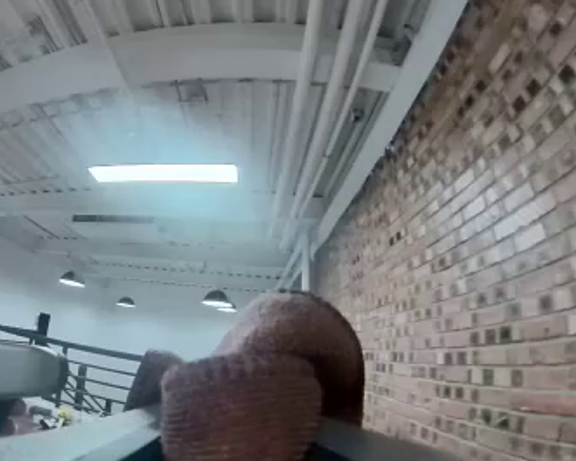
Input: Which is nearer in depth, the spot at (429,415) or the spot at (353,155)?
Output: spot at (429,415)
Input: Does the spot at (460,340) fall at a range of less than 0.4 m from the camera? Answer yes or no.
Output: no
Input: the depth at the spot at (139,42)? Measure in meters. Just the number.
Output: 1.29
